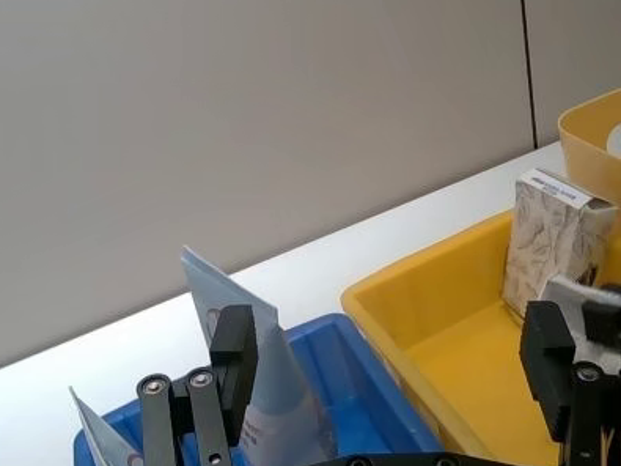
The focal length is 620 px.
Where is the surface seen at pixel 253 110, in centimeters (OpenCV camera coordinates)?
(-4.9, -10.8, 56.0)

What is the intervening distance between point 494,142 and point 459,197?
0.09m

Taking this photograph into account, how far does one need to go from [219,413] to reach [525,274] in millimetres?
336

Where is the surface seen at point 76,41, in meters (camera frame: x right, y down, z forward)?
(-0.176, -0.144, 0.487)

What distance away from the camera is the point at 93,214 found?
546mm

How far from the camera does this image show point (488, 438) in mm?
377

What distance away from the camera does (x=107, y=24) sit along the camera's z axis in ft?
1.60

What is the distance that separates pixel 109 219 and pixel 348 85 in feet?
0.81

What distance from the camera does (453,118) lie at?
0.65m

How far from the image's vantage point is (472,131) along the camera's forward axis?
662 millimetres

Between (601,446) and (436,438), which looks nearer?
(601,446)

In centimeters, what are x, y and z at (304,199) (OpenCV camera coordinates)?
(-0.5, -3.3, 61.7)

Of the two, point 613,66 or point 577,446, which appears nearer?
point 577,446

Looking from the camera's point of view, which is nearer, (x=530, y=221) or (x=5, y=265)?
(x=530, y=221)

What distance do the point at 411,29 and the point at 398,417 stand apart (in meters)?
0.39

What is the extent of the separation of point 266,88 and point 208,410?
44.0 centimetres

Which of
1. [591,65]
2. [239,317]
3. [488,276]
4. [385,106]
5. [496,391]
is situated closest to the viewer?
[239,317]

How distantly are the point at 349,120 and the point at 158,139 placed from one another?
0.18 metres

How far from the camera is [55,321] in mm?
572

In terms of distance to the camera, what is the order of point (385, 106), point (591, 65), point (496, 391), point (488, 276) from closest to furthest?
point (496, 391)
point (488, 276)
point (385, 106)
point (591, 65)

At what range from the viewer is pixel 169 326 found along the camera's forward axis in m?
0.55

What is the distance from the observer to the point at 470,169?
0.68m

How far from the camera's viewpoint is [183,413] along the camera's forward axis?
154 millimetres
